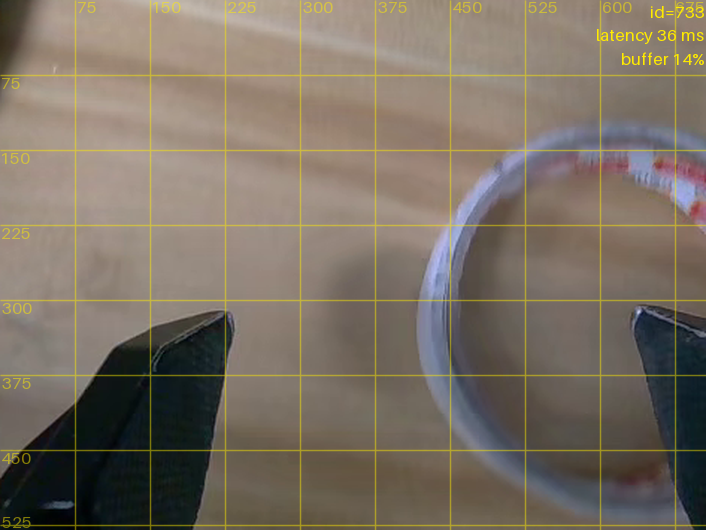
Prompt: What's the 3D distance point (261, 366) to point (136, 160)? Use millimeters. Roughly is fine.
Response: 60 mm.

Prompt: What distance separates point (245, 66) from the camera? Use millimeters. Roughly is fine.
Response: 155 mm.

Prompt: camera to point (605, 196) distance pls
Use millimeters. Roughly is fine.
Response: 155 mm.

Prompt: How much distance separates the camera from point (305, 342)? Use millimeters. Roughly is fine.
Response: 141 mm.

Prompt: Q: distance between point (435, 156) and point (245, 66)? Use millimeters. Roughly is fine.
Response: 54 mm.

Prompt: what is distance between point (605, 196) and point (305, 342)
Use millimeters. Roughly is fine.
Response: 88 mm.

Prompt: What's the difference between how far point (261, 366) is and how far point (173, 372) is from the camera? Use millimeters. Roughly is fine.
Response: 61 mm.

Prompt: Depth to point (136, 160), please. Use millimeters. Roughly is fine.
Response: 147 mm.

